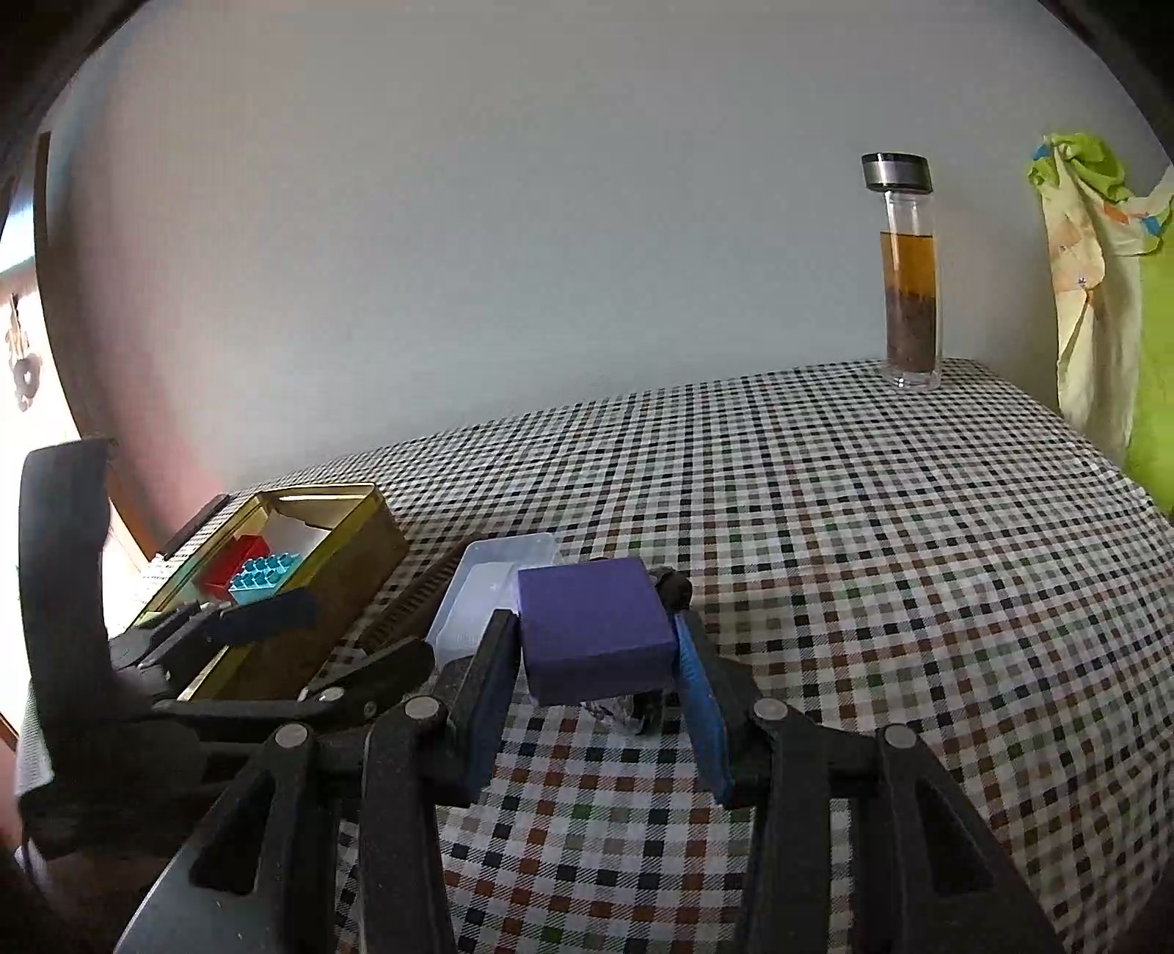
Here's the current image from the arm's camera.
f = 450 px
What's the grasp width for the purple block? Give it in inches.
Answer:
Approx. 1.4 in.
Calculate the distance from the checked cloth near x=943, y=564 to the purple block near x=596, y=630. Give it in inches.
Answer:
Approx. 7.3 in.
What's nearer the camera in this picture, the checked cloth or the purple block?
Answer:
The purple block.
